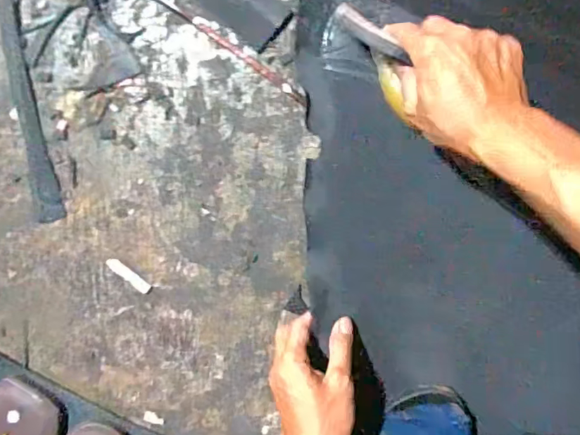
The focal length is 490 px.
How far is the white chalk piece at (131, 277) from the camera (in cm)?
49.4
